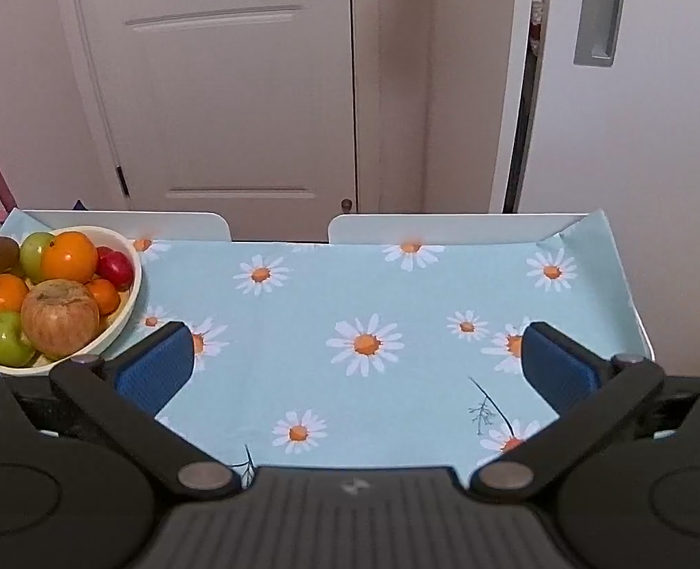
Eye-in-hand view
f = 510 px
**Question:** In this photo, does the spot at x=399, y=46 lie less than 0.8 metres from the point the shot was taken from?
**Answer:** no

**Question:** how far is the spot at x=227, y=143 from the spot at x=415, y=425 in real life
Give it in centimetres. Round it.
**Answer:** Looks like 123 centimetres.

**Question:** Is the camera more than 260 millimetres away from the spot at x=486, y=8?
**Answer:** yes

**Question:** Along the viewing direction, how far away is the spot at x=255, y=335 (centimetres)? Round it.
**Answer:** It's about 44 centimetres away.

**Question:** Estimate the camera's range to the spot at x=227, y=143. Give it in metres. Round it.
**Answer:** 1.42 metres, roughly.

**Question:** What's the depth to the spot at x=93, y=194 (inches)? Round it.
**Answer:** It's roughly 57 inches from the lens.

